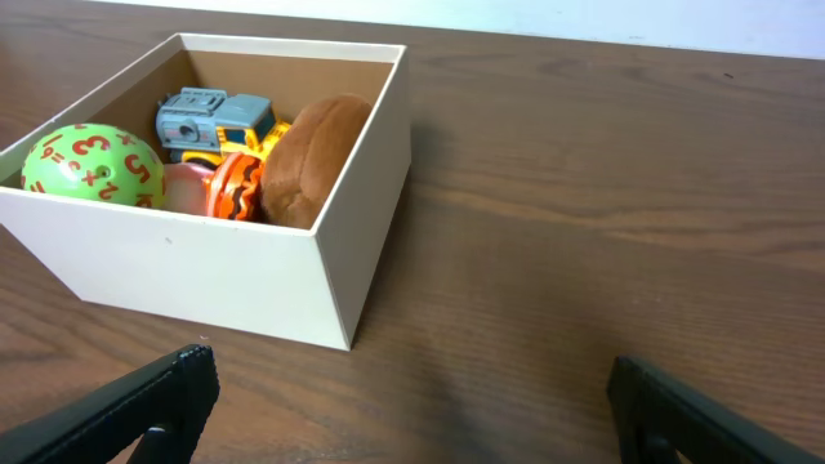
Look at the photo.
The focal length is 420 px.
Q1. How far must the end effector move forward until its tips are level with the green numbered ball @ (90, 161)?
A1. 138 mm

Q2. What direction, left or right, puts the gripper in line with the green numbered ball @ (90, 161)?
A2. left

